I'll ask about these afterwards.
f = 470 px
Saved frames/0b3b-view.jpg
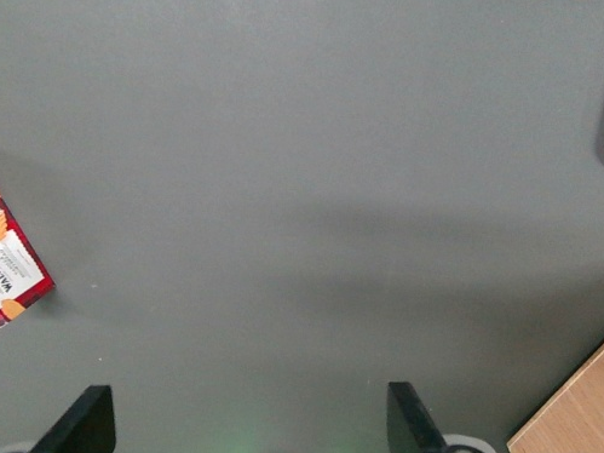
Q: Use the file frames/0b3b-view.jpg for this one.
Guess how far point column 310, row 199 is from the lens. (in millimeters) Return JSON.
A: {"value_mm": 564}
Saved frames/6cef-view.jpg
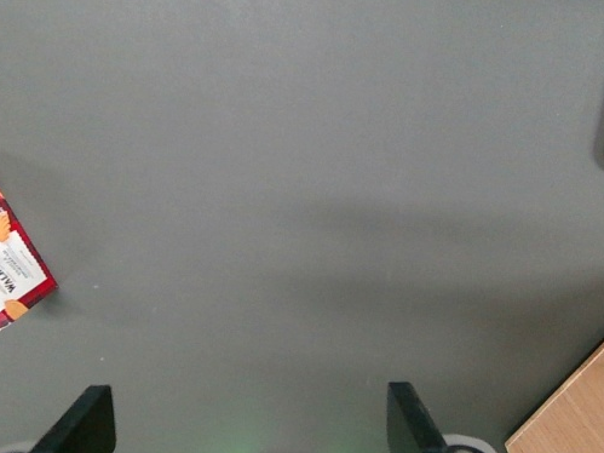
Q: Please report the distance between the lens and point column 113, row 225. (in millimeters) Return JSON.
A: {"value_mm": 584}
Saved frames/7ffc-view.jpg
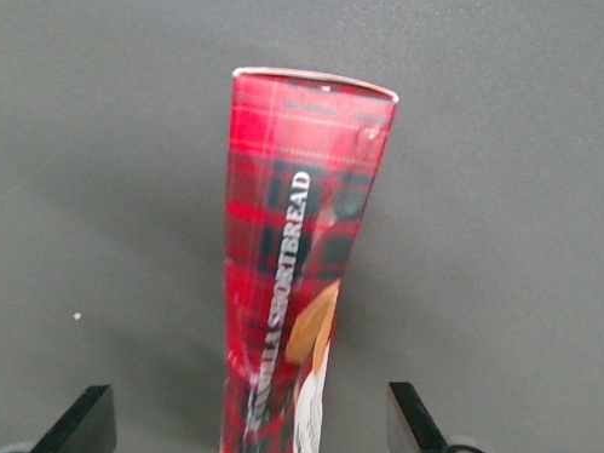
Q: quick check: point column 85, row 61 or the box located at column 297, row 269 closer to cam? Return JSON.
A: {"value": "box located at column 297, row 269"}
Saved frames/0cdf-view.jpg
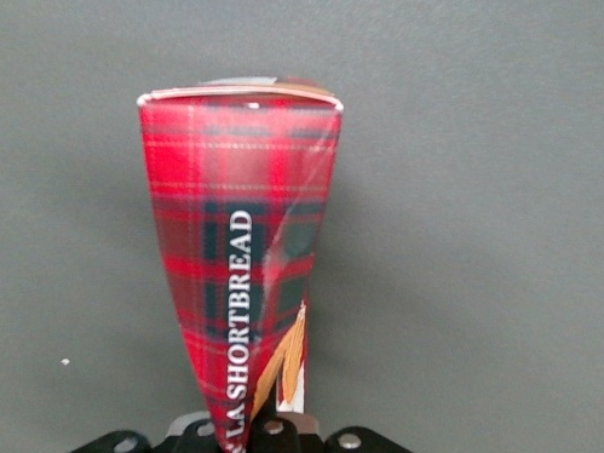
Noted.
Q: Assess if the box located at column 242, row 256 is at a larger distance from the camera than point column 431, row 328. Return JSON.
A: {"value": false}
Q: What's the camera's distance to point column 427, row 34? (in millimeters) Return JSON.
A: {"value_mm": 190}
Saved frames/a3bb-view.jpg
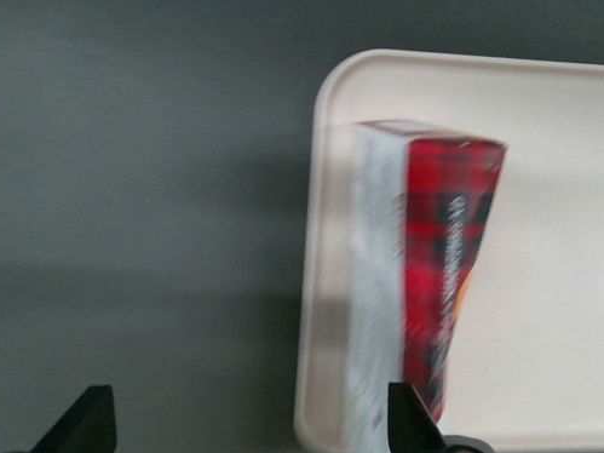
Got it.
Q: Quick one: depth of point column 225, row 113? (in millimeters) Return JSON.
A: {"value_mm": 262}
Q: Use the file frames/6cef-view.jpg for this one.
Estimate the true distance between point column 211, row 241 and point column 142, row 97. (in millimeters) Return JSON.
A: {"value_mm": 189}
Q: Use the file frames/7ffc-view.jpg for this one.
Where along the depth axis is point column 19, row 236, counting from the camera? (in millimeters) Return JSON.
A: {"value_mm": 242}
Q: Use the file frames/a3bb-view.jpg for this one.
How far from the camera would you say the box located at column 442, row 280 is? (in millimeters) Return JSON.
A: {"value_mm": 181}
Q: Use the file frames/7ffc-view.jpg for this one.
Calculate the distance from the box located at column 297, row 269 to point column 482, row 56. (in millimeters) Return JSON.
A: {"value_mm": 146}
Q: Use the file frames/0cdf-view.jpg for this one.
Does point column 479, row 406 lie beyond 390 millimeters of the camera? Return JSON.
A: {"value": false}
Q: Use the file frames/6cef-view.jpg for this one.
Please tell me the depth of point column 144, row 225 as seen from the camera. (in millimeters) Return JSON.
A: {"value_mm": 583}
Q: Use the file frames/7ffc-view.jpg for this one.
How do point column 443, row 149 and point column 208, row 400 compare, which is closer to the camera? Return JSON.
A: {"value": "point column 443, row 149"}
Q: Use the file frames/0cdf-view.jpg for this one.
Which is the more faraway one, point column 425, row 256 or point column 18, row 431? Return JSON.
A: {"value": "point column 18, row 431"}
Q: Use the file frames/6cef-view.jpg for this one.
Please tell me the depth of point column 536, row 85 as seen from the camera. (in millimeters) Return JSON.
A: {"value_mm": 524}
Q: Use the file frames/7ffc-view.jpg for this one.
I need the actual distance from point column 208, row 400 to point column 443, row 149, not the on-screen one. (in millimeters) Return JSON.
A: {"value_mm": 185}
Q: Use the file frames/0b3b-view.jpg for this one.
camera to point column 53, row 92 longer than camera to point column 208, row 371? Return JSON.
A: {"value": false}
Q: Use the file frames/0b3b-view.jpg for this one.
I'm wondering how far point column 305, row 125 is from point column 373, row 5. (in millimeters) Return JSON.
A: {"value_mm": 142}
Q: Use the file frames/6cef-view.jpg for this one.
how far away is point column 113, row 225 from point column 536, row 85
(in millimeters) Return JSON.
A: {"value_mm": 521}
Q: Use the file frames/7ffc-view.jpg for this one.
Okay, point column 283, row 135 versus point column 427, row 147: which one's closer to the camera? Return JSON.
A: {"value": "point column 283, row 135"}
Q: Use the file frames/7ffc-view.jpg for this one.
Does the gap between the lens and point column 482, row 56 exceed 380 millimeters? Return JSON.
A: {"value": false}
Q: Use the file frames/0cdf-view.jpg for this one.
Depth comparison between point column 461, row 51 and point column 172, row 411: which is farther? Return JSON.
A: {"value": "point column 172, row 411"}
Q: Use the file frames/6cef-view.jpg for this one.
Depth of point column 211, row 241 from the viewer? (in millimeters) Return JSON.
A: {"value_mm": 588}
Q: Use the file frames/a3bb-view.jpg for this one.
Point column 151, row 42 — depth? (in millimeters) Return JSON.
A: {"value_mm": 247}
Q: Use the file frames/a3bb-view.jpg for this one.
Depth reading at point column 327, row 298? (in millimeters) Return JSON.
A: {"value_mm": 294}
